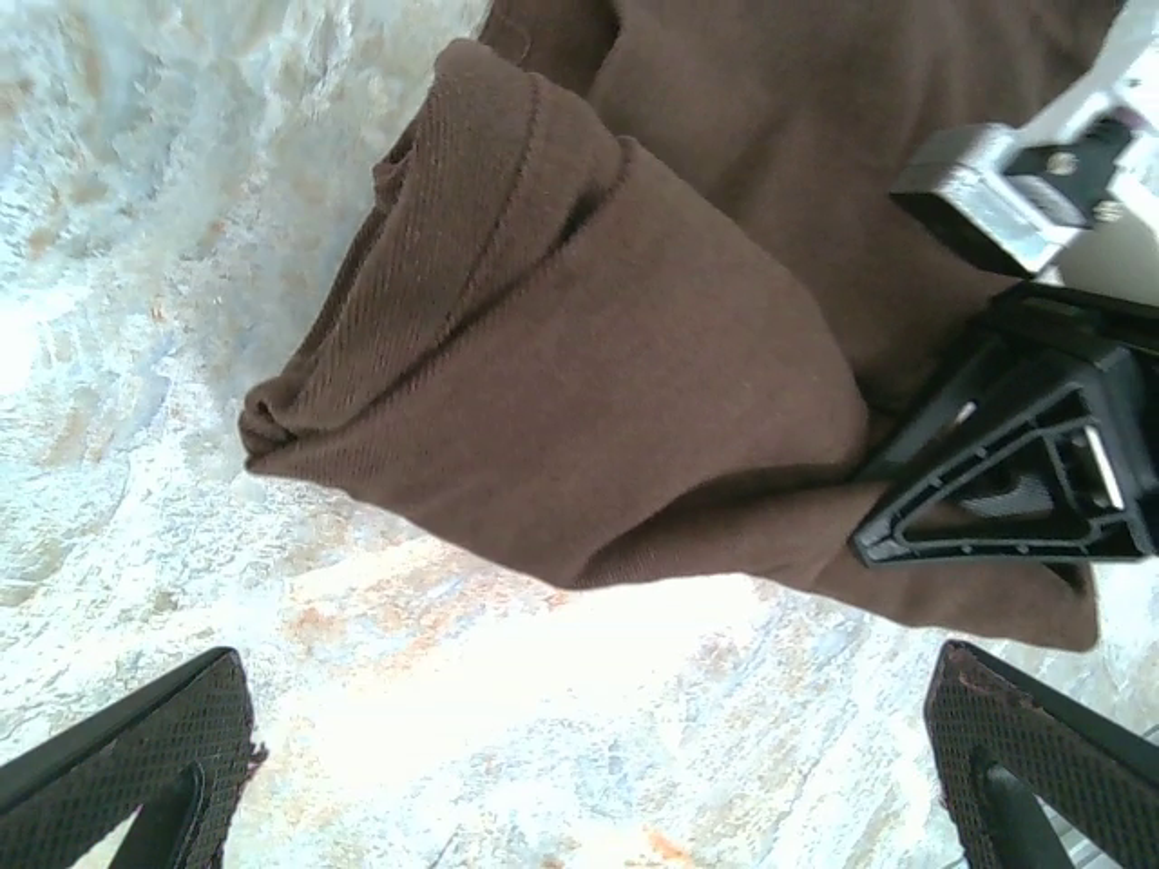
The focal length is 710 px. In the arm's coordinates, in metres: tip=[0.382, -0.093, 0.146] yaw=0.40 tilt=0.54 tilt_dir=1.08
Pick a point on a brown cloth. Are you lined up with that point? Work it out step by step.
Brown cloth: at (629, 312)
Spot straight below the gripper: (432, 526)
Gap right in the picture: about 0.043 m
Gap up in the picture: about 0.052 m
Picture right, in the arm's axes = (cos(yaw), sin(yaw)) = (cos(0.40), sin(0.40)) = (0.921, 0.389)
Picture up, in the arm's axes = (-sin(yaw), cos(yaw)) = (-0.389, 0.921)
Move = gap right * picture right + gap up * picture up = 0.043 * (0.921, 0.389) + 0.052 * (-0.389, 0.921) = (0.019, 0.065) m
Goal = tip + move = (0.382, -0.093) + (0.019, 0.065) = (0.401, -0.028) m
Distance to move = sqrt(0.019^2 + 0.065^2) = 0.068 m
Lined up (within 0.02 m)? 0.068 >= 0.02, so no
